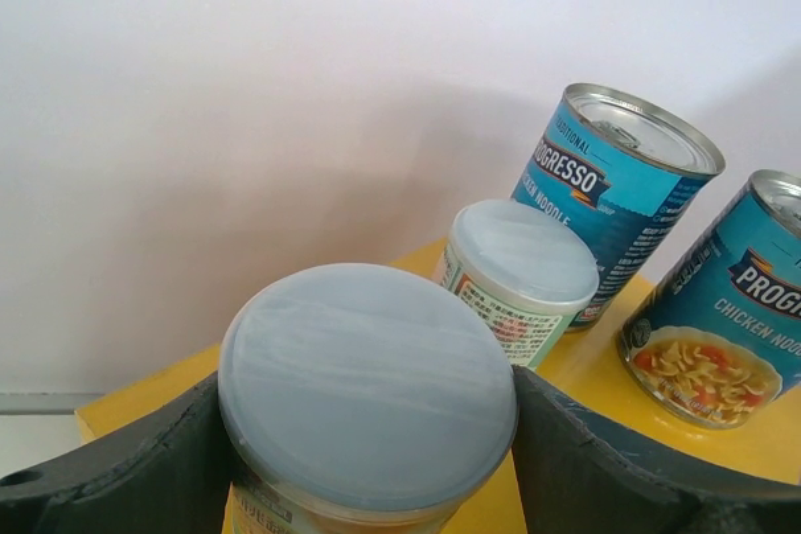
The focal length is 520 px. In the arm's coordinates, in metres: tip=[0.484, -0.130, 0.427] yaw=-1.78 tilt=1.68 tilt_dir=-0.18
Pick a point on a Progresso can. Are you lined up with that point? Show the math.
Progresso can: at (617, 168)
Spot straight below the gripper: (374, 382)
Error right in the image ≈ 0.105 m
Error up in the image ≈ 0.119 m
Image right, in the arm's axes = (cos(yaw), sin(yaw)) = (cos(-1.78), sin(-1.78)) = (-0.208, -0.978)
Image up, in the arm's axes = (-sin(yaw), cos(yaw)) = (0.978, -0.208)
Move = error right × image right + error up × image up = 0.105 × (-0.208, -0.978) + 0.119 × (0.978, -0.208) = (0.095, -0.127) m
New position = tip + move = (0.484, -0.130) + (0.095, -0.127) = (0.579, -0.257) m
Distance to move = √(0.095² + (-0.127)²) = 0.159 m
Lined up (within 0.02 m)? 0.159 ≥ 0.02, so no
